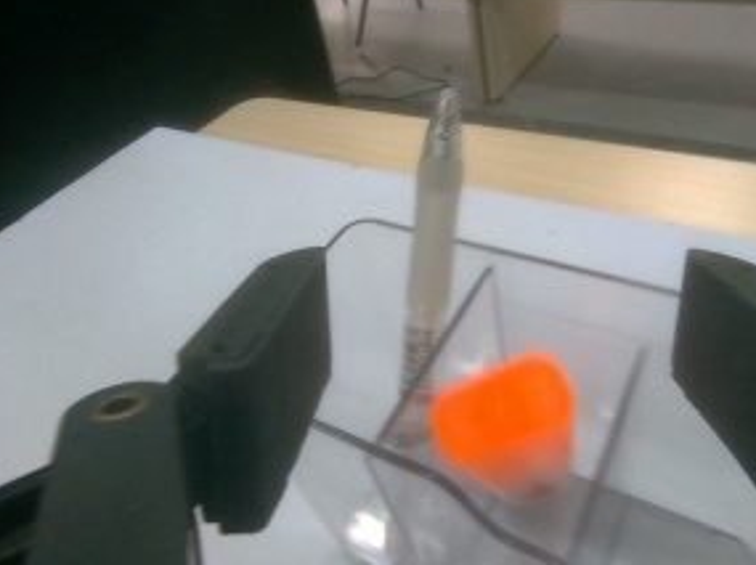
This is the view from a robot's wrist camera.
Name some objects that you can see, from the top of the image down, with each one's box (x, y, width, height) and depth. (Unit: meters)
clear pen: [401, 88, 63, 305]; 0.140 m
orange marker: [432, 350, 144, 149]; 0.114 m

